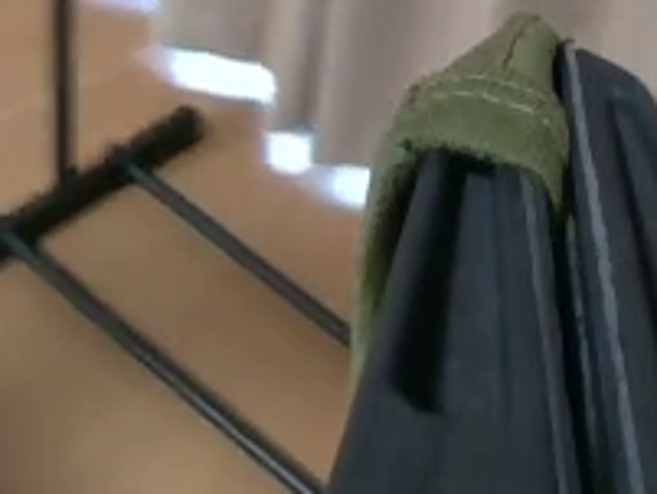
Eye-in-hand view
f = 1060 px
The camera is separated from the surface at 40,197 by 45.0 inches.
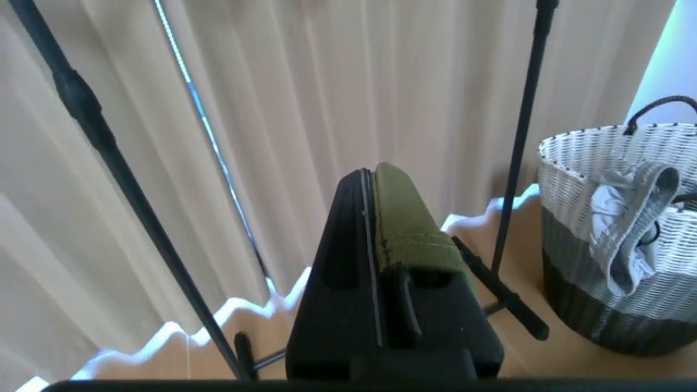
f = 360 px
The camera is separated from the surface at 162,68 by 25.3 inches.
